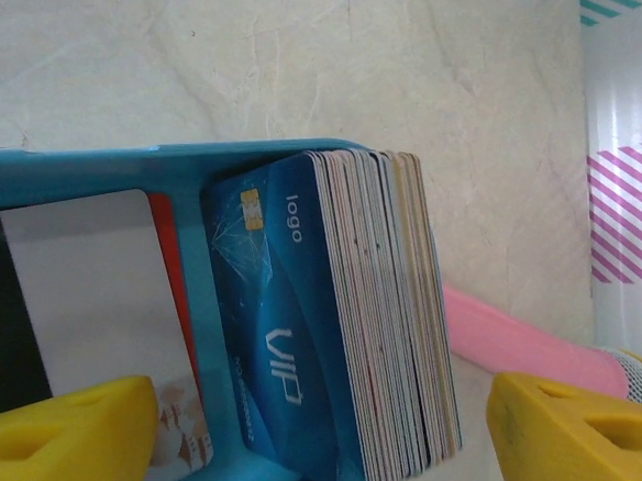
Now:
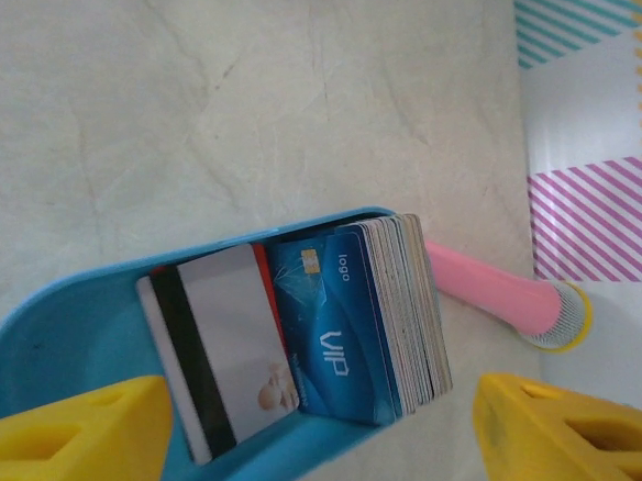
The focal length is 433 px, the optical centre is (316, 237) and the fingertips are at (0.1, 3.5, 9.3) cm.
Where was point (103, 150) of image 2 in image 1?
[13, 20]
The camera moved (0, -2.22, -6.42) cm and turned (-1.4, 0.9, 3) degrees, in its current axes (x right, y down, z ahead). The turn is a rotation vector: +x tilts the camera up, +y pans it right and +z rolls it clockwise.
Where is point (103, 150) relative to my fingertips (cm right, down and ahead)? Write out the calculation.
Same point in image 1: (13, 20)
Lens distortion: small
Corrected for the turn = (13, 20) rotated by (1.4, -0.9, -3) degrees = (-13, 21)
Parallax in y = 21 - 150 = -129 px
Pixels from centre = 21 - 237 = -216 px
Depth = (focal length * move down - pixels from centre * move ahead) / parallax = (433 * (-2.22) - (-216) * (-6.42)) / (-129) = (-961.26 - 1386.72) / (-129) = -2347.98 / (-129) = 18.2 cm
Right of the camera = (x - centre x) * depth / focal length = (103 - 316) * 18.2 / 433 = -9.0 cm
Down from the camera = (y - centre y) * depth / focal length = (150 - 237) * 18.2 / 433 = -3.7 cm
From the fingertips = (right, down, depth) - fingertips = (-9.0, -3.7, 18.2) - (0.1, 3.5, 9.3) = (-9.1, -7.2, 8.9) cm
Would closing now pinch that exact spot? no
